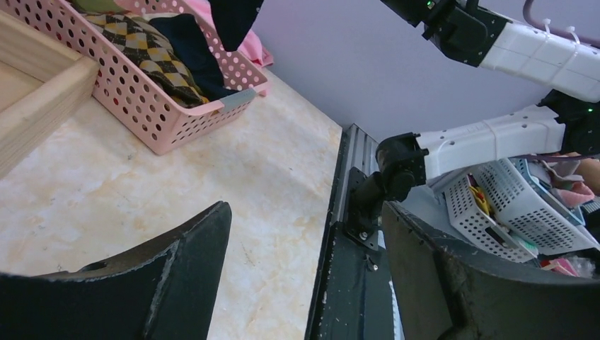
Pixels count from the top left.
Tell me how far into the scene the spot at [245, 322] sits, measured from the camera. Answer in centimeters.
29.9 cm.

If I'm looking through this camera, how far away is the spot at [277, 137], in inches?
21.8 in.

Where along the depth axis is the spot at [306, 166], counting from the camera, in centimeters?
54.9 cm.

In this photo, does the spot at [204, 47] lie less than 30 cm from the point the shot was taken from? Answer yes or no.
No.

